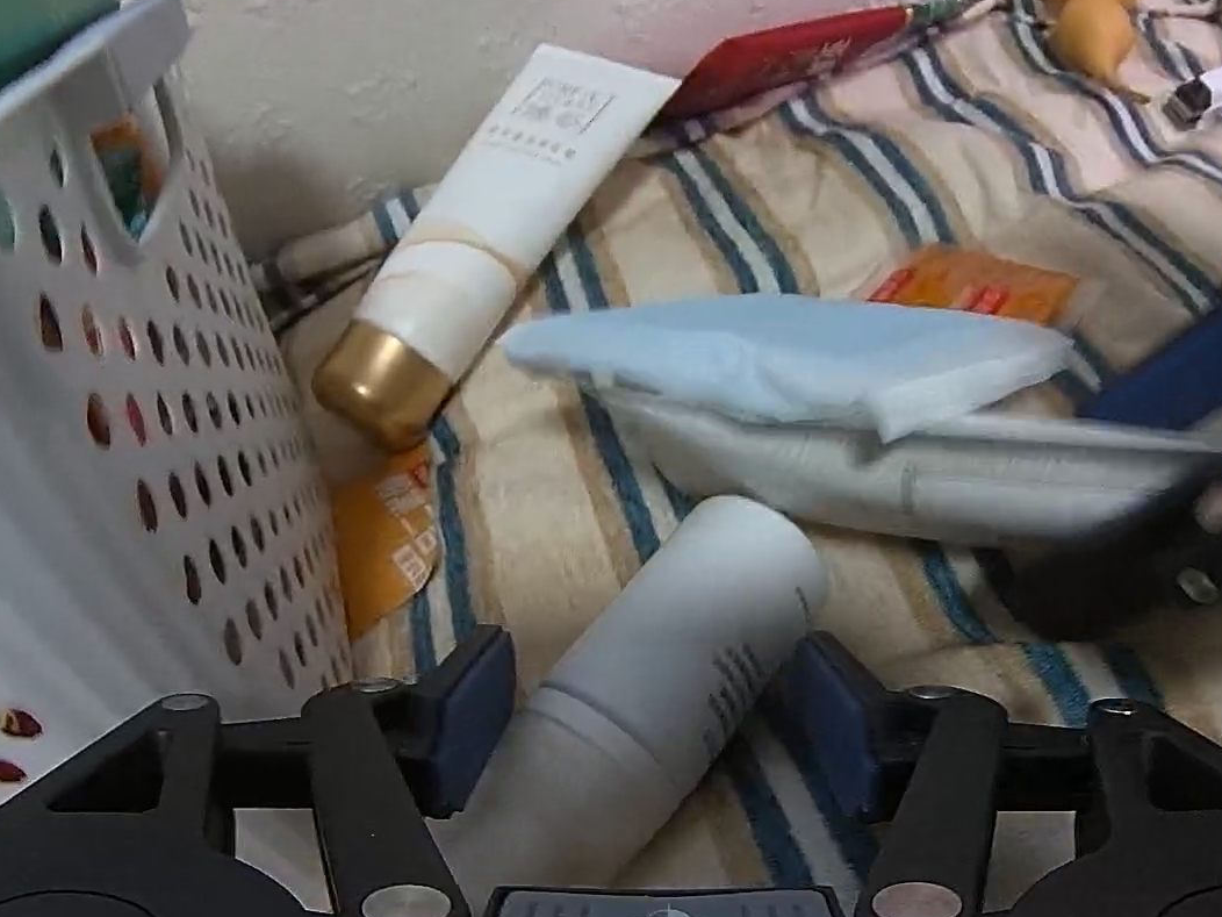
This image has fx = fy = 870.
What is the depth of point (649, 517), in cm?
22.0
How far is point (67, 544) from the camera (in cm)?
9.1
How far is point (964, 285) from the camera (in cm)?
25.3
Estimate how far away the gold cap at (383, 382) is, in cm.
26.6
